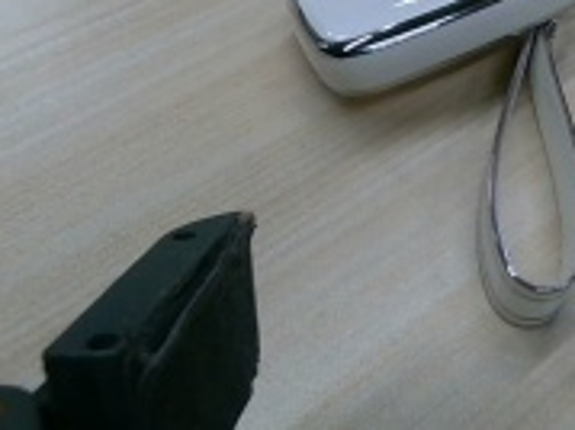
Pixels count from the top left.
Do you have the white loop strap in sight? Answer yes or no. Answer: Yes.
How far from the camera would you say pixel column 406, row 97 is (centimetres)? Roughly is fine. Reply in plain English. Answer: 17 cm.
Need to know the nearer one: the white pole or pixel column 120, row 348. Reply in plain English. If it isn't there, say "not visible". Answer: not visible
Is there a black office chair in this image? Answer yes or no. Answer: No.
